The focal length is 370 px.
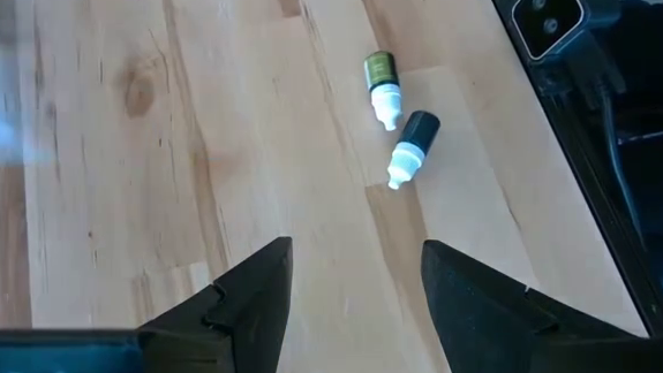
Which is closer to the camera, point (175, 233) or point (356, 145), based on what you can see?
point (175, 233)

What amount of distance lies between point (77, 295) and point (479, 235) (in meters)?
0.219

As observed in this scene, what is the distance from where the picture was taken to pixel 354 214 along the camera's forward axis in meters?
0.214

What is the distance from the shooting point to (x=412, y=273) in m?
0.206

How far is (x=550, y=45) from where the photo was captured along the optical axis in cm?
23.2

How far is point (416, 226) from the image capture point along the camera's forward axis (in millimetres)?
215

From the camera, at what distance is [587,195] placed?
23.1cm

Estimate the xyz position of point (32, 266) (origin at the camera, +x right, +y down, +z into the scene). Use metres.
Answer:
(-0.154, 0.041, 0.190)

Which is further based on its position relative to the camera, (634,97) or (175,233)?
(634,97)

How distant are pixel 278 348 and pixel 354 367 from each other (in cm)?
11.6

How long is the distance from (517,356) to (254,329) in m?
0.046

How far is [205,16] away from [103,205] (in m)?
0.137

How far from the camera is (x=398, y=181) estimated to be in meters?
0.214

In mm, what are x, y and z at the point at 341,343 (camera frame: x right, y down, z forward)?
(5, 81, 191)

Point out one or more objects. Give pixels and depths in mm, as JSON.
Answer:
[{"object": "olive label", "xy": [382, 85], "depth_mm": 224}]

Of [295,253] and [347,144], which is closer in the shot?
[295,253]

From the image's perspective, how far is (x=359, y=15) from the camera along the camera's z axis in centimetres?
25.8

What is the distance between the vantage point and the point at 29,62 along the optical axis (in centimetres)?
22.6
